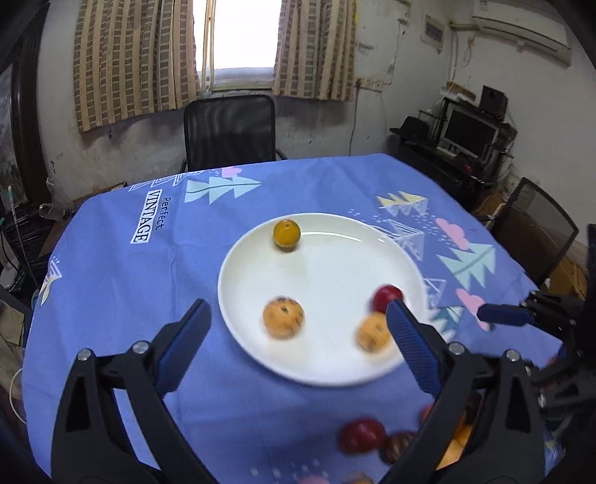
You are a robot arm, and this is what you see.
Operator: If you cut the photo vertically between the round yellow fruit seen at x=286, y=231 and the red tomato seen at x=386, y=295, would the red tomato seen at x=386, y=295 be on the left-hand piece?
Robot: no
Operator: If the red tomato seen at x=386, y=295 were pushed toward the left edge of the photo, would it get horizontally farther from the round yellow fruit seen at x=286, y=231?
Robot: no
